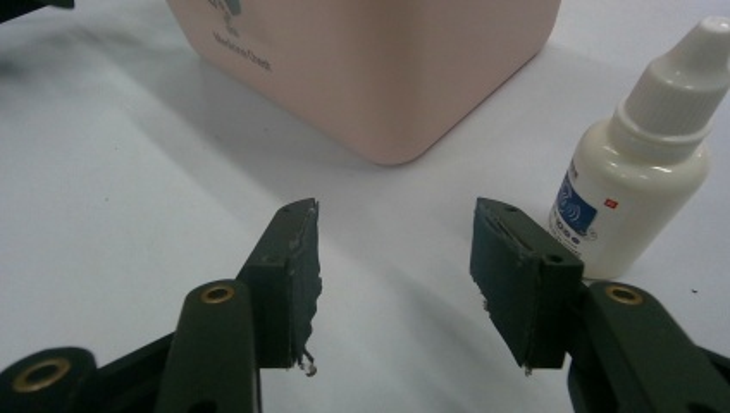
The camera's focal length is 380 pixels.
1. Distance of pixel <148, 178> relative to the light dropper bottle at pixel <644, 164> (meters)? Leave out the unit.
0.217
2. Estimate how far from the lens the light dropper bottle at pixel <644, 164> is. Use meters. Leave out the unit.
0.094
3. Is it pixel <324, 100> or pixel <142, 66> that's closer to the camera?
pixel <324, 100>
